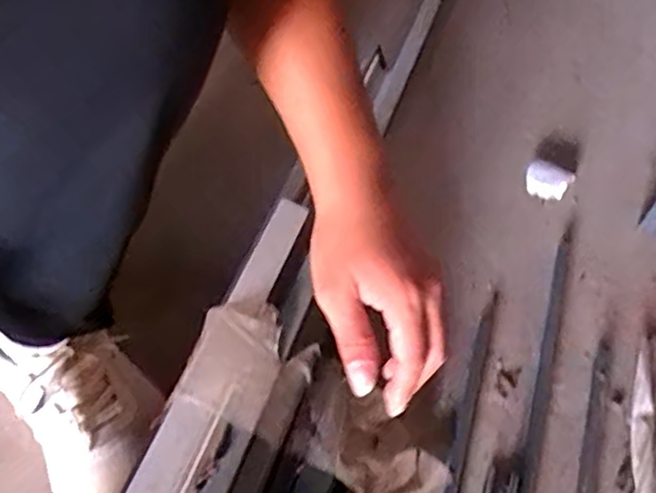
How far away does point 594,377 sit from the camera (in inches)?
23.51

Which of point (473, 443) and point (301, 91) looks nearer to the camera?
point (301, 91)

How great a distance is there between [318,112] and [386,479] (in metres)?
0.296

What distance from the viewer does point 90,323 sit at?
0.445 meters

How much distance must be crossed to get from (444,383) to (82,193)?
0.384m

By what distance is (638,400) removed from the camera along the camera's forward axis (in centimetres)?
57.3

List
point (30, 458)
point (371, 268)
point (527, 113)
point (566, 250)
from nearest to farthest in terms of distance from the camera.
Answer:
point (371, 268) < point (30, 458) < point (566, 250) < point (527, 113)

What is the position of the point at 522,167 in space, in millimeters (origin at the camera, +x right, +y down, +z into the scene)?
(234, -96, 763)

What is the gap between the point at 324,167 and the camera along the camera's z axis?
0.419 metres

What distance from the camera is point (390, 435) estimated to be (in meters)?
0.512

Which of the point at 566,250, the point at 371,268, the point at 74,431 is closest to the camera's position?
the point at 371,268

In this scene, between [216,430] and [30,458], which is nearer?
[216,430]

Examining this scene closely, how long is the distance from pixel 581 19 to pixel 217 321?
0.809 meters

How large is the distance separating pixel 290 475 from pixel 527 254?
37.1 centimetres

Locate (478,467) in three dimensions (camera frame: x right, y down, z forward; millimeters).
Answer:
(129, 190, 544)

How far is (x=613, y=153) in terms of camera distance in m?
0.782

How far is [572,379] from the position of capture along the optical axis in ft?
1.956

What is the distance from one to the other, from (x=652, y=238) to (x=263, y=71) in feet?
1.662

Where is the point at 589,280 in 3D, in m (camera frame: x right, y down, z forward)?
(0.278, 0.036, 0.671)

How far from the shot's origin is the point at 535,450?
55.5cm

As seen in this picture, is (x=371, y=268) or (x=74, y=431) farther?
(x=74, y=431)

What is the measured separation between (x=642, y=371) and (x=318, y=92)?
1.345ft

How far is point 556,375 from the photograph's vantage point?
1.962 ft
